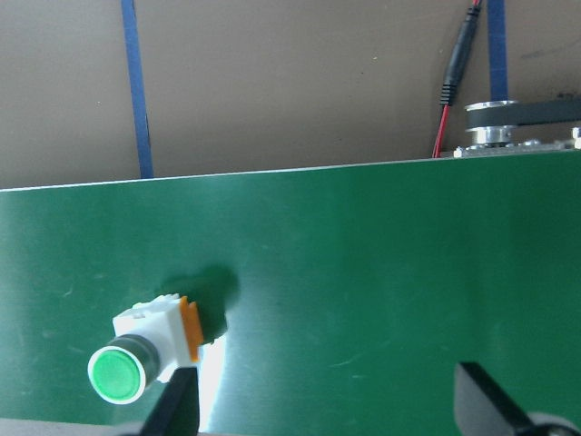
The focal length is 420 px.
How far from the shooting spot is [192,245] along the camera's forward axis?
23.6 cm

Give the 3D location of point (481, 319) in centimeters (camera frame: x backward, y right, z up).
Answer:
(-21.0, 9.4, -5.1)

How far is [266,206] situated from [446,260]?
96 millimetres

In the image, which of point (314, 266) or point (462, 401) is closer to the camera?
point (462, 401)

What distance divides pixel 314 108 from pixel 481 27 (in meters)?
0.112

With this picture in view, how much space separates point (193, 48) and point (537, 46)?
220 mm

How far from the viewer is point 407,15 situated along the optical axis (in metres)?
0.263

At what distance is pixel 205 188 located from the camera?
23.0cm

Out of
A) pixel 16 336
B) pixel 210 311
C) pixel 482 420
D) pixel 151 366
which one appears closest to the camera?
pixel 482 420

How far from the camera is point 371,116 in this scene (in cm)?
27.4

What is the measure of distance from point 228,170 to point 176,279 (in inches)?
3.61

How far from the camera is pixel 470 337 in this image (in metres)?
0.212

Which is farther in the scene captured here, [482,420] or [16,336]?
[16,336]

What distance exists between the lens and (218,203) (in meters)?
0.230

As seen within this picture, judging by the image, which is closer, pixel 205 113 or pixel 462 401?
pixel 462 401

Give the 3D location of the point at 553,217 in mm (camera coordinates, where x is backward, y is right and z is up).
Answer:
(-197, 122, 0)

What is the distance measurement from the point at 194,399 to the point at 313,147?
0.186m

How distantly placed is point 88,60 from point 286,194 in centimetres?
19.9

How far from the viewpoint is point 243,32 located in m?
0.283

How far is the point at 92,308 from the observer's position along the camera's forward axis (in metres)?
0.253

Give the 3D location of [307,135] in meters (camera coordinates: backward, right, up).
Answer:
(-0.283, 0.009, 0.055)

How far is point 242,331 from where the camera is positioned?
23.5 cm

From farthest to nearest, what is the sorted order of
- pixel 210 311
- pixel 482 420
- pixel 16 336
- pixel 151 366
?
pixel 16 336 > pixel 210 311 > pixel 151 366 > pixel 482 420
